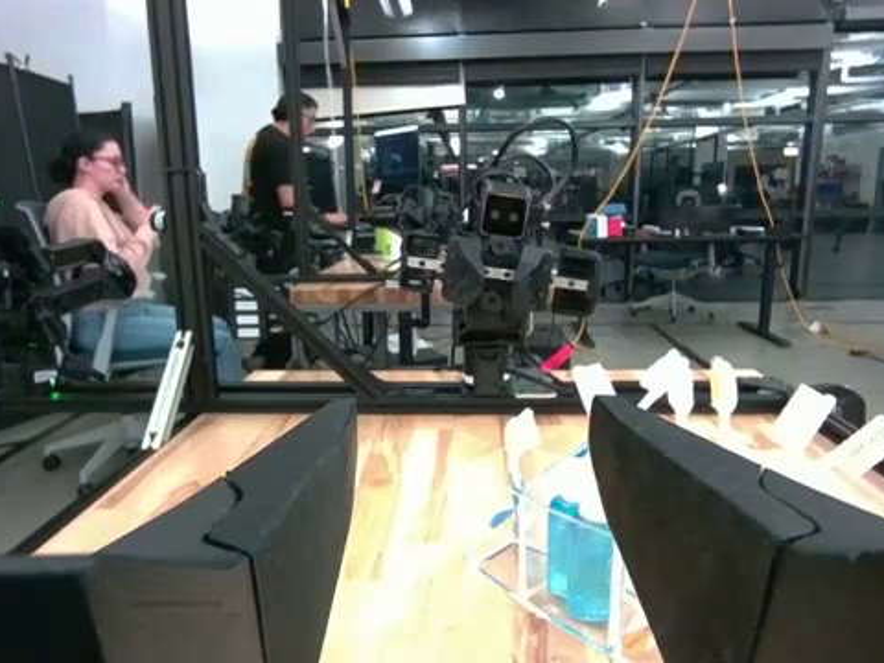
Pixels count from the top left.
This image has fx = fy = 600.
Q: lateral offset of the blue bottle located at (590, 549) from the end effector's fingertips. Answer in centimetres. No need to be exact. For the blue bottle located at (590, 549): 9 centimetres to the right.
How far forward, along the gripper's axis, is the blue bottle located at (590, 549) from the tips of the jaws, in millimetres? Still 203 millimetres.
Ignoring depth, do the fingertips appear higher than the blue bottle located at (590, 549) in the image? Yes.
